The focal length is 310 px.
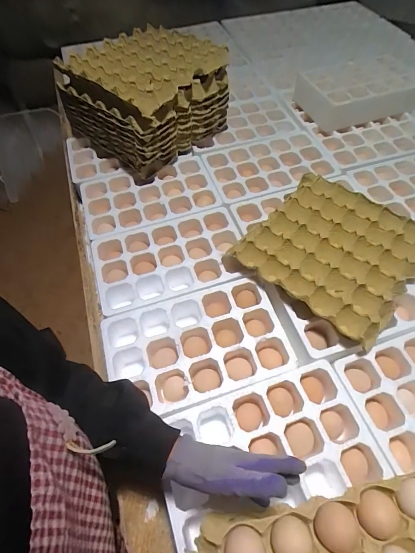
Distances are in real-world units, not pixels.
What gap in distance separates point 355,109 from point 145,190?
0.592 m

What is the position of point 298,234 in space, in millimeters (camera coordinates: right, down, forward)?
(176, -83, 612)

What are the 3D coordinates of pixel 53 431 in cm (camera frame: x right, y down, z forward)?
(-12.4, 12.4, 25.2)

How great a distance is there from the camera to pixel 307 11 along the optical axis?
1282mm

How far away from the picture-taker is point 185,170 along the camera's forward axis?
0.778m

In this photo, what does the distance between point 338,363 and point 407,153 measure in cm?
61.4

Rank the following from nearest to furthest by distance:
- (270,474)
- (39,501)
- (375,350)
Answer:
(39,501) < (270,474) < (375,350)

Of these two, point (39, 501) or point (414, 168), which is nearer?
point (39, 501)

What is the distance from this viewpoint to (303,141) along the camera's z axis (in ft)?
2.682

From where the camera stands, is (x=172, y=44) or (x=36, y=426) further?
(x=172, y=44)

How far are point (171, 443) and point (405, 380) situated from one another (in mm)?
370

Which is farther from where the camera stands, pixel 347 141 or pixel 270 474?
pixel 347 141

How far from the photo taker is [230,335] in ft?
1.842

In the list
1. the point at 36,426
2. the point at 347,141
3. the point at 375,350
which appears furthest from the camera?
the point at 347,141

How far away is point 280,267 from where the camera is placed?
0.567 meters

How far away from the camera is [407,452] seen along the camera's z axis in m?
0.465

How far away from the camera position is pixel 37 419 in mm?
242

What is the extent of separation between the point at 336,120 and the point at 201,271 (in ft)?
2.001

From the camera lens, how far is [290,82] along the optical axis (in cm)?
93.1

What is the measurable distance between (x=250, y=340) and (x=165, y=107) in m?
0.517

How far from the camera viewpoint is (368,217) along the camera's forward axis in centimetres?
61.9

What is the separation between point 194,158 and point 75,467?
0.707 meters

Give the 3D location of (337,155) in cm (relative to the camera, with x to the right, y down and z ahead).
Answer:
(32.3, -30.1, 78.2)
